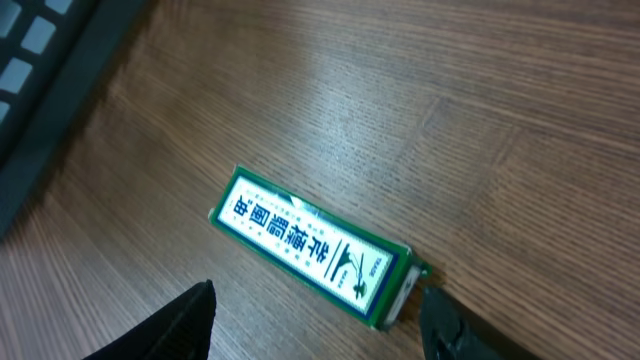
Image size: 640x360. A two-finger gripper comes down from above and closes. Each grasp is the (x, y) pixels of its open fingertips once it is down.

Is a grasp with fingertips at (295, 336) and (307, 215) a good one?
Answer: No

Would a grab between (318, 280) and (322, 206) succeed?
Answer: No

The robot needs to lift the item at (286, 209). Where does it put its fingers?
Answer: [[293, 290], [341, 189]]

